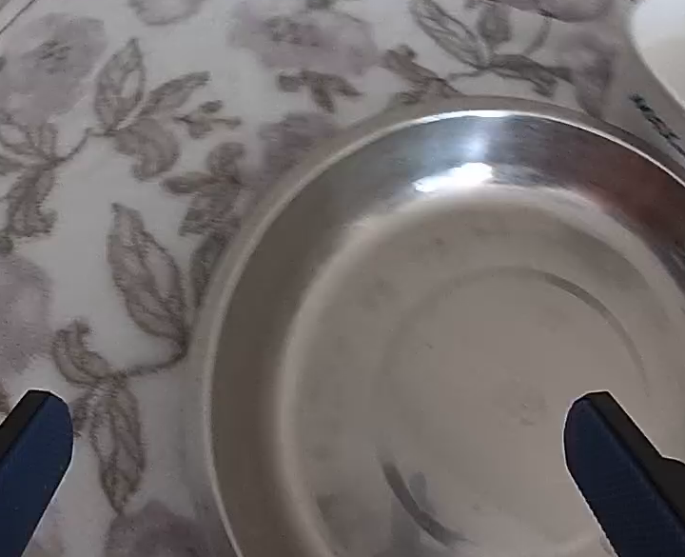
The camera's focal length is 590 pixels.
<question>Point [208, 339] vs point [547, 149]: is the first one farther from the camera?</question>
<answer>No</answer>
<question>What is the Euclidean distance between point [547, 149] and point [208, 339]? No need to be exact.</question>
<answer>~0.16 m</answer>
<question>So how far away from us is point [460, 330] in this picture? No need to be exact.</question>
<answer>~0.22 m</answer>
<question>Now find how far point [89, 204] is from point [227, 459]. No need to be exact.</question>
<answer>~0.12 m</answer>
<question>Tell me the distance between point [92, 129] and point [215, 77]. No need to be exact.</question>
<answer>~0.06 m</answer>
